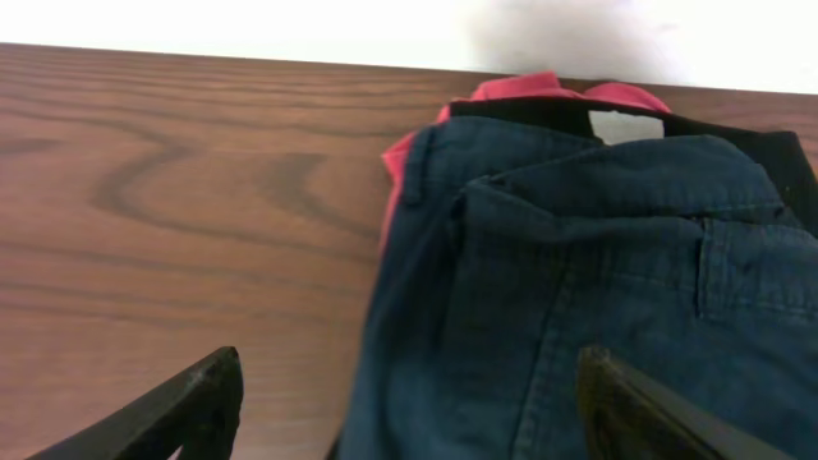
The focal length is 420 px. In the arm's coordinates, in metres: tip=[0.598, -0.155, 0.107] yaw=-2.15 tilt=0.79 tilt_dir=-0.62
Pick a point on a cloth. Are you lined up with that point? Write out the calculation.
Cloth: at (571, 243)
Where the gripper would land if lowered vertically: (396, 383)
Offset right in the image ≈ 0.070 m
Offset up in the image ≈ 0.054 m
Image right, in the arm's axes = (cos(yaw), sin(yaw)) = (cos(-2.15), sin(-2.15)) = (-0.547, -0.837)
Image up, in the arm's axes = (-sin(yaw), cos(yaw)) = (0.837, -0.547)
Move = offset right * image right + offset up * image up = 0.070 * (-0.547, -0.837) + 0.054 * (0.837, -0.547) = (0.007, -0.088) m
Target = tip + move = (0.598, -0.155) + (0.007, -0.088) = (0.605, -0.243) m
Length of the move = sqrt(0.007^2 + (-0.088)^2) = 0.088 m
Lined up (within 0.02 m)? 0.088 >= 0.02, so no
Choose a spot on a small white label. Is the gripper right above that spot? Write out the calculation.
Small white label: at (617, 127)
Where the gripper would land if lowered vertically: (396, 383)
Offset right in the image ≈ 0.121 m
Offset up in the image ≈ 0.135 m
Image right, in the arm's axes = (cos(yaw), sin(yaw)) = (cos(-2.15), sin(-2.15)) = (-0.547, -0.837)
Image up, in the arm's axes = (-sin(yaw), cos(yaw)) = (0.837, -0.547)
Move = offset right * image right + offset up * image up = 0.121 * (-0.547, -0.837) + 0.135 * (0.837, -0.547) = (0.047, -0.175) m
Target = tip + move = (0.598, -0.155) + (0.047, -0.175) = (0.645, -0.330) m
Length of the move = sqrt(0.047^2 + (-0.175)^2) = 0.181 m
Lined up (within 0.02 m)? 0.181 >= 0.02, so no
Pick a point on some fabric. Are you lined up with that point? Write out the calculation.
Fabric: at (534, 83)
Where the gripper would land if lowered vertically: (396, 383)
Offset right in the image ≈ 0.075 m
Offset up in the image ≈ 0.159 m
Image right, in the arm's axes = (cos(yaw), sin(yaw)) = (cos(-2.15), sin(-2.15)) = (-0.547, -0.837)
Image up, in the arm's axes = (-sin(yaw), cos(yaw)) = (0.837, -0.547)
Move = offset right * image right + offset up * image up = 0.075 * (-0.547, -0.837) + 0.159 * (0.837, -0.547) = (0.092, -0.150) m
Target = tip + move = (0.598, -0.155) + (0.092, -0.150) = (0.690, -0.305) m
Length of the move = sqrt(0.092^2 + (-0.150)^2) = 0.176 m
Lined up (within 0.02 m)? 0.176 >= 0.02, so no
